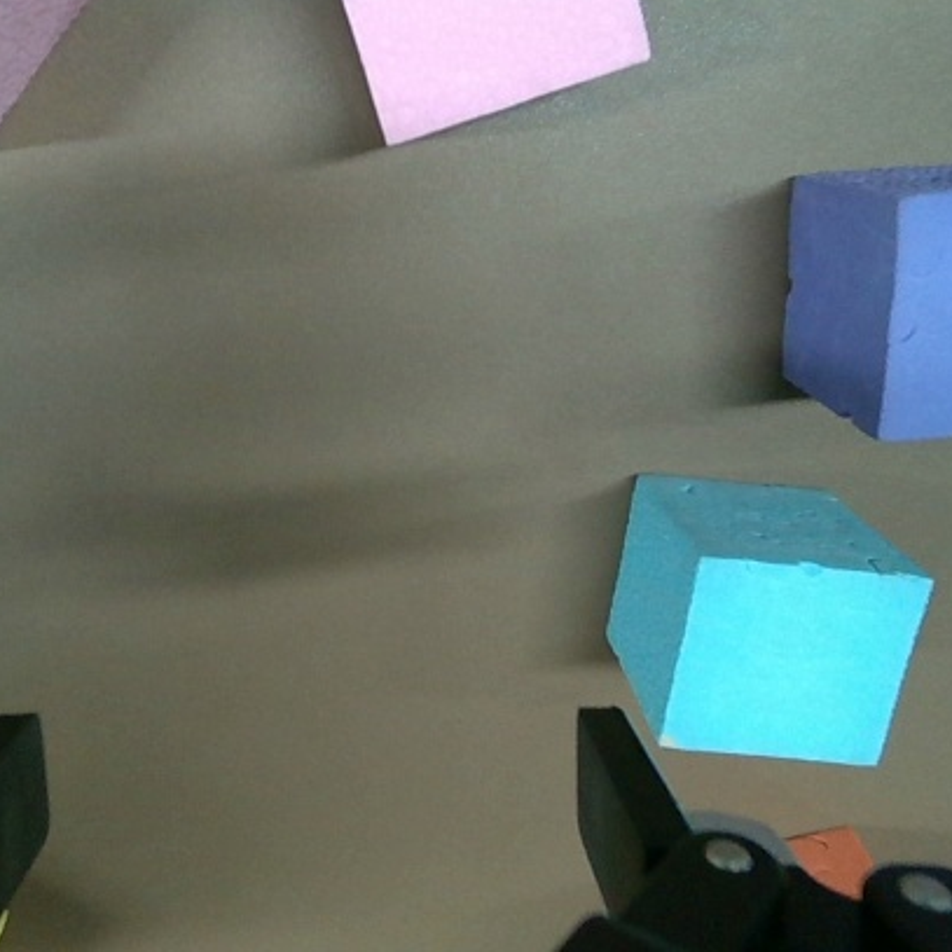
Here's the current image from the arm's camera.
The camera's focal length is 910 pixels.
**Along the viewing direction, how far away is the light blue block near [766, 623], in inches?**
roughly 9.2 inches

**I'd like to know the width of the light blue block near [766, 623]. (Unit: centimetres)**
roughly 8.4 centimetres

